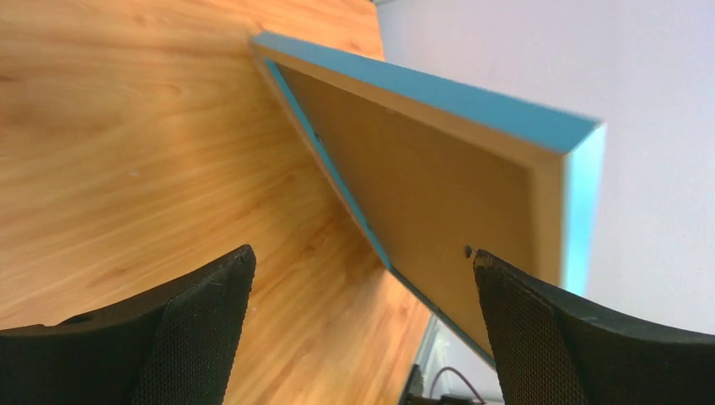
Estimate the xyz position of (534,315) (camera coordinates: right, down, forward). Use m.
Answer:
(0.044, 0.028, 0.093)

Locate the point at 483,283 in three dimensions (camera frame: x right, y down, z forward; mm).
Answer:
(44, 29, 134)

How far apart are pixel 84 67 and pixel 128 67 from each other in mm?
30

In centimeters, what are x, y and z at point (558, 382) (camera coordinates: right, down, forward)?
(4.4, 4.0, 8.2)

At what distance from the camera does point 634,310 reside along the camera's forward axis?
30.07 inches

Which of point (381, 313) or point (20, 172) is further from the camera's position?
point (381, 313)

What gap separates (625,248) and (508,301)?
0.792 m

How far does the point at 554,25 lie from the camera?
2.166 ft

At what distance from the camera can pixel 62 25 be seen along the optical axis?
0.217m

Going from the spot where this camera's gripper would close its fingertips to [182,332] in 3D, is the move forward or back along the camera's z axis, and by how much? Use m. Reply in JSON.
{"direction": "back", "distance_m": 0.058}

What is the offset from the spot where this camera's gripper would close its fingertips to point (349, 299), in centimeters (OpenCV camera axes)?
(-2.0, 11.4, 36.9)

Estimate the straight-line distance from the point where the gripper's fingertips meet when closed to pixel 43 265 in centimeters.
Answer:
18.4

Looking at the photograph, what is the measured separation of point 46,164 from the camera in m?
0.204

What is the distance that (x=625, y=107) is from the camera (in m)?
0.659

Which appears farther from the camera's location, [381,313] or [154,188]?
[381,313]

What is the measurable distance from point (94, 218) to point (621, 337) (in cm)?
26.7

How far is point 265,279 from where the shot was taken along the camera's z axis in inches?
14.25

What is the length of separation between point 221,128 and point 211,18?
0.328ft

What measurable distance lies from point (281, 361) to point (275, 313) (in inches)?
1.99

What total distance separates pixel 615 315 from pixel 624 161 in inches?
29.68

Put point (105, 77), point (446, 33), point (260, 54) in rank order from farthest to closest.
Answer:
point (446, 33)
point (260, 54)
point (105, 77)

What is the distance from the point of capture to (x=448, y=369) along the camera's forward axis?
951 mm

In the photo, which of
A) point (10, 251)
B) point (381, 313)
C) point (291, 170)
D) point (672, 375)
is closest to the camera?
point (672, 375)

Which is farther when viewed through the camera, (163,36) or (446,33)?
(446,33)

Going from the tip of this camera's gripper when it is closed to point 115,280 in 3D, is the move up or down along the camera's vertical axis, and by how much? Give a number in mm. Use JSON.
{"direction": "down", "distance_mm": 29}

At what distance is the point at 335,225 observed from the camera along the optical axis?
501 millimetres

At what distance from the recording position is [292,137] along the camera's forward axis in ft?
1.390
